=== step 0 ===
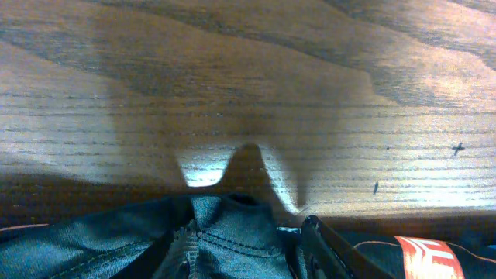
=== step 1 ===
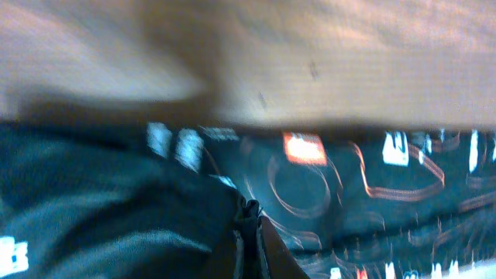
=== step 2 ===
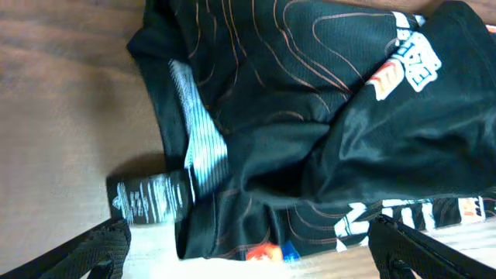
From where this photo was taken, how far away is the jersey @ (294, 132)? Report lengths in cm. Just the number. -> 14.8
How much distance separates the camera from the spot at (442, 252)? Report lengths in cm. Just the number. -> 6.4
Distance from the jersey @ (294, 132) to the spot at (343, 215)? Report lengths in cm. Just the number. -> 8.7
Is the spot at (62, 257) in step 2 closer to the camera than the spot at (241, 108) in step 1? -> yes
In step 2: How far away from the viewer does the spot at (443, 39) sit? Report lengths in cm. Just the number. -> 17.1
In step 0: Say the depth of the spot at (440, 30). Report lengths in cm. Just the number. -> 8.5
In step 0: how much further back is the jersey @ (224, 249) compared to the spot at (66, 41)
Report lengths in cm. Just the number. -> 2.8
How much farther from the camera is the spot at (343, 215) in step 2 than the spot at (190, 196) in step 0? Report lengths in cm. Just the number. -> 9.9
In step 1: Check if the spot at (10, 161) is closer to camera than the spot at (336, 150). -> yes
